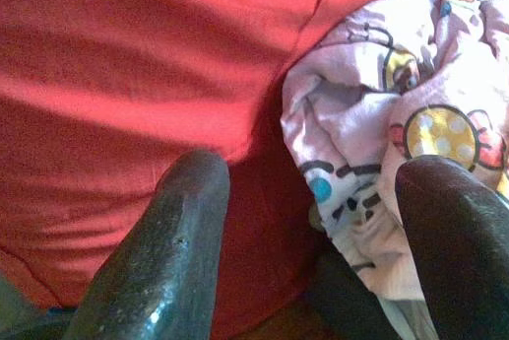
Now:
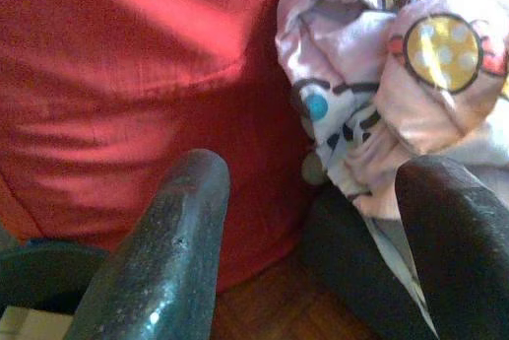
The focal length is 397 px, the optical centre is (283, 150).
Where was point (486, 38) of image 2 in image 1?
[483, 131]
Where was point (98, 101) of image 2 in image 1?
[115, 200]
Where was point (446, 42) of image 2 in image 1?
[444, 134]
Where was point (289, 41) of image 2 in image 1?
[294, 122]
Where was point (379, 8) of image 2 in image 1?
[380, 90]
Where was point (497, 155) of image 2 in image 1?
hidden
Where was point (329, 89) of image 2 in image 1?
[332, 171]
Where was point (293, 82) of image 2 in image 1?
[298, 164]
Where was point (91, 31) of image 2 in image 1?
[108, 154]
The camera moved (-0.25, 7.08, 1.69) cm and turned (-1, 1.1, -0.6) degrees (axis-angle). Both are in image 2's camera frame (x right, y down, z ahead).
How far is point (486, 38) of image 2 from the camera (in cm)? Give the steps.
In image 1: (483, 131)
Lens distortion: small
Corrected for the turn = (483, 131) rotated by (1, -1.1, 0.6) degrees = (474, 126)
Shift in y = 126 - 38 = 88 px
Pixels from centre = 126 - 150 = -24 px
Depth = (focal length * move down - pixels from centre * move ahead) / shift = (397 * 7.08 - (-24) * 1.69) / 88 = (2810.76 - (-40.56)) / 88 = 2851.32 / 88 = 32.4 cm
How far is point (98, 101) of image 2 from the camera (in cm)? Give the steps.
In image 1: (115, 200)
Lens distortion: small
Corrected for the turn = (115, 200) rotated by (1, -1.1, 0.6) degrees = (106, 192)
Shift in y = 192 - 101 = 91 px
Pixels from centre = 192 - 150 = 42 px
Depth = (focal length * move down - pixels from centre * move ahead) / shift = (397 * 7.08 - 42 * 1.69) / 91 = (2810.76 - 70.98) / 91 = 2739.78 / 91 = 30.1 cm
